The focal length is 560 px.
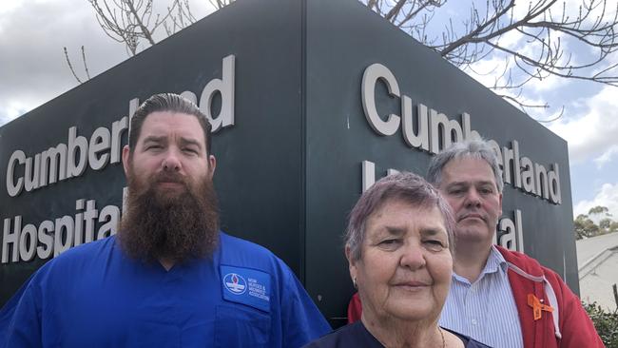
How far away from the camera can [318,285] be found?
9.85ft

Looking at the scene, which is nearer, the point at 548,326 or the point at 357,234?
the point at 357,234

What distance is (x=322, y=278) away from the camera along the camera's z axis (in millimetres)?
3039

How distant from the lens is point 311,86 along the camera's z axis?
3135mm

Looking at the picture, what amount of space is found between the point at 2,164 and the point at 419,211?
5.79m

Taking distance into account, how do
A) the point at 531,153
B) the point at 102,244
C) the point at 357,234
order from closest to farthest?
the point at 357,234 → the point at 102,244 → the point at 531,153

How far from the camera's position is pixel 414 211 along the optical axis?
181cm

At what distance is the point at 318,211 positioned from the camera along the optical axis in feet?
10.0

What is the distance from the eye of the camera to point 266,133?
10.8ft

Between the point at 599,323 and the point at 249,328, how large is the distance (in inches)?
297

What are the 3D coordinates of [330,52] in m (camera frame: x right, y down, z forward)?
(0.13, -0.72, 3.33)

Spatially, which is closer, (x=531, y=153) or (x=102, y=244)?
(x=102, y=244)

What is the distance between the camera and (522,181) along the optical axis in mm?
5715

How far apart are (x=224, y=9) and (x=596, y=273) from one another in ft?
64.7

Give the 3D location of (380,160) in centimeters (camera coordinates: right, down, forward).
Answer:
(46, -9, 355)

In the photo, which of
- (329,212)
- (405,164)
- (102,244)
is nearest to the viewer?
(102,244)

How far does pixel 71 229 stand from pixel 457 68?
3582 millimetres

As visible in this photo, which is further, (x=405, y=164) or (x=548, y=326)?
(x=405, y=164)

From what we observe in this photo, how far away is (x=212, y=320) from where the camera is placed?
2047 millimetres

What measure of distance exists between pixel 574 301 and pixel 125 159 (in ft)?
6.91

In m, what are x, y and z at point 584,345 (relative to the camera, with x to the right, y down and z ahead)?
(1.16, 0.73, 2.36)

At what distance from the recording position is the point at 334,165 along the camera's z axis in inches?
127

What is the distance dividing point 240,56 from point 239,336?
2009 millimetres
